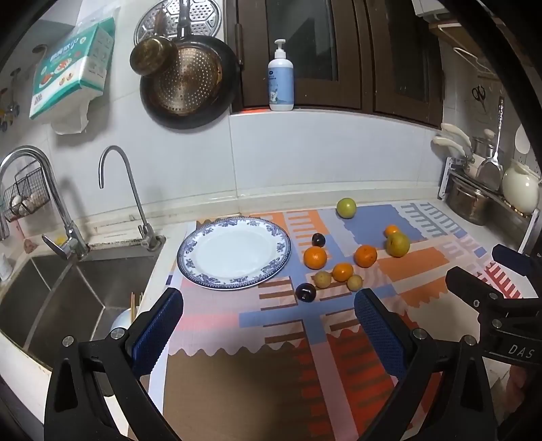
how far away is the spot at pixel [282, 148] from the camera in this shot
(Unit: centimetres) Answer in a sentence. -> In this image, the depth of the spot at pixel [282, 148] is roughly 46.8 cm.
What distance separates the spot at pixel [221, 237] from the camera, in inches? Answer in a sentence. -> The camera is separated from the spot at pixel [221, 237] by 17.2 in.
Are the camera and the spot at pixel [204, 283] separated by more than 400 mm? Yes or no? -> No.
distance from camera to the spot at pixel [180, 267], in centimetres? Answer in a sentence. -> The spot at pixel [180, 267] is at a depth of 34.4 cm.
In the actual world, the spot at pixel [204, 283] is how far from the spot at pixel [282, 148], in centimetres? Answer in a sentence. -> The estimated distance from the spot at pixel [282, 148] to the spot at pixel [204, 283] is 34.6 cm.
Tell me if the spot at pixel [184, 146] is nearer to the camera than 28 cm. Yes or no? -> No.
